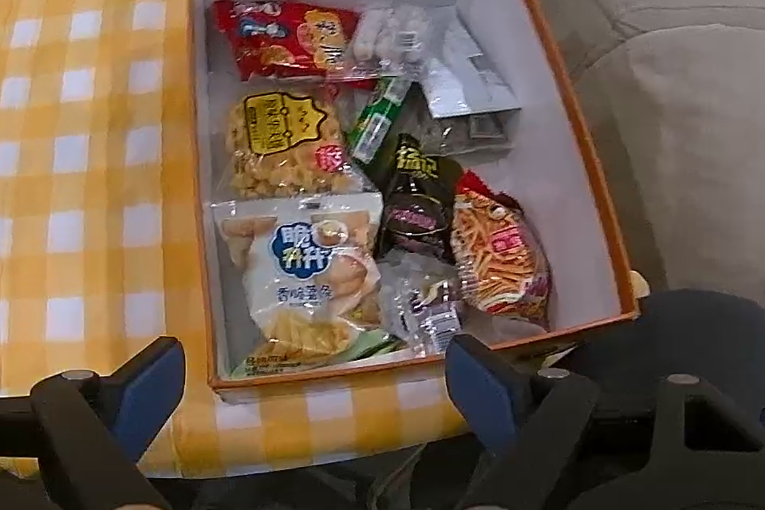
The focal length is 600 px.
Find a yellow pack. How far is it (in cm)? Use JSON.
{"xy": [281, 144], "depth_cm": 38.2}
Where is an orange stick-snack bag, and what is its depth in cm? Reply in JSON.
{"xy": [499, 255], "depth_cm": 34.3}
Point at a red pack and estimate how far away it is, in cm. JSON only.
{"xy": [283, 39], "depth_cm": 41.7}
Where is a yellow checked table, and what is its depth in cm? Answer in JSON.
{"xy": [57, 56], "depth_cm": 45.1}
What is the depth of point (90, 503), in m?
0.062
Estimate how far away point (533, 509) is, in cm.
6.1
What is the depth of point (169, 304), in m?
0.379
